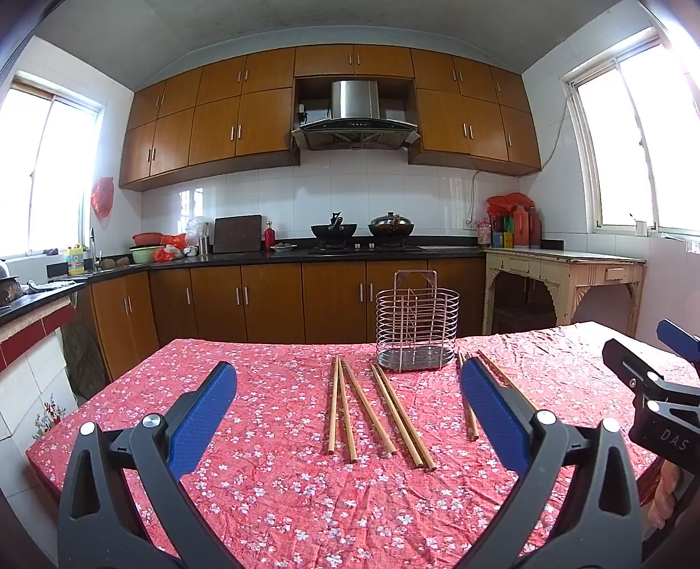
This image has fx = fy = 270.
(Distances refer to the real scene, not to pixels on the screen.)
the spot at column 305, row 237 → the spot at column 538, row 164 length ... 2.07 metres
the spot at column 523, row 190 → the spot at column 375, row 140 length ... 1.44 metres
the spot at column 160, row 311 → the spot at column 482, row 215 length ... 2.67 metres
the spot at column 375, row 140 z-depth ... 1.80 metres
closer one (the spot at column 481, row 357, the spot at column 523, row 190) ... The spot at column 481, row 357
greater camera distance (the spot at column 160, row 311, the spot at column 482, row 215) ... The spot at column 482, row 215
